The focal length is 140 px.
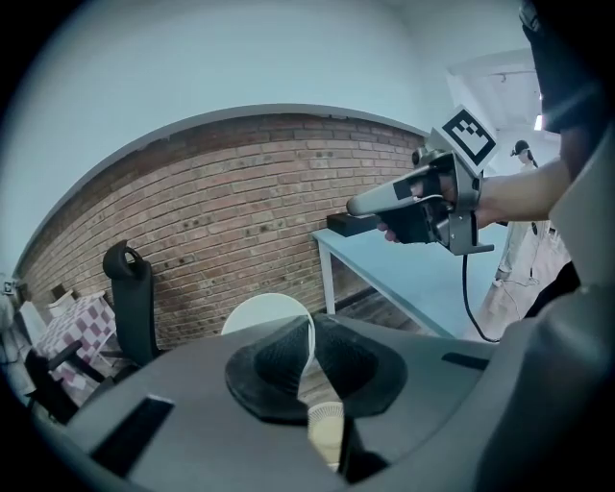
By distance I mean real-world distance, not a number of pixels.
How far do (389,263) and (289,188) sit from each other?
0.621m

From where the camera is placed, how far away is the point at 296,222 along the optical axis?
0.848 metres

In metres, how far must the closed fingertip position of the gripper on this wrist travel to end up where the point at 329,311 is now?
1.135

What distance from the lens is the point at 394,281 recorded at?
392mm

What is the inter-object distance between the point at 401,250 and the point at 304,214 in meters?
0.550

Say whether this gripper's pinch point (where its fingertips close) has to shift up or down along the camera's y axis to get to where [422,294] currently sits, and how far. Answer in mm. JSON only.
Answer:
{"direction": "down", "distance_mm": 83}

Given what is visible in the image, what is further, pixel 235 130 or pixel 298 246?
pixel 298 246

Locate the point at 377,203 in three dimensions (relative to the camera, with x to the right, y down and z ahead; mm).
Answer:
(77, -46, 154)

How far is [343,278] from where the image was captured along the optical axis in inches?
44.45

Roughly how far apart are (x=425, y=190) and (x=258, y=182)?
2.451 ft

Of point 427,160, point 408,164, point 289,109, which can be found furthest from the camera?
point 408,164

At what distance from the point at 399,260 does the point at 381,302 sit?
0.946m

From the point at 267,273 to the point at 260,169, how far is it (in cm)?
60.6

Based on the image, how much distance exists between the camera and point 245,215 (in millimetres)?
734

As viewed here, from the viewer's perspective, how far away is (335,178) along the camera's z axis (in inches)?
33.37

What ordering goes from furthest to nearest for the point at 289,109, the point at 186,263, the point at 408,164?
the point at 408,164 > the point at 186,263 > the point at 289,109

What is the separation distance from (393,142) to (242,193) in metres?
1.152

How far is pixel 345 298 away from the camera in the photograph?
1213mm

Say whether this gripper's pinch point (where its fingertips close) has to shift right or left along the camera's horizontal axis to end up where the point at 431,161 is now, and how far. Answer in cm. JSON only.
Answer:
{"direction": "right", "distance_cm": 11.3}

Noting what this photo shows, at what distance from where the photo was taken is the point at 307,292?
1043mm

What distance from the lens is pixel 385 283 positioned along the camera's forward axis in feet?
1.276

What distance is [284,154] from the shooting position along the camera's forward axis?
2.309ft

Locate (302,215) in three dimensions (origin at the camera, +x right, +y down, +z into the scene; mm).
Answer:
(-45, -164, 847)

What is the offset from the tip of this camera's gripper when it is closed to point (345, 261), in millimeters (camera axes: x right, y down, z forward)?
(144, 26, 499)

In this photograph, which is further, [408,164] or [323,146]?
[408,164]

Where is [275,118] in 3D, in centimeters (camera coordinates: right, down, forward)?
(-18.3, -66.1, 61.9)

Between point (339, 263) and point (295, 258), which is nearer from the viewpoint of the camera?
point (295, 258)
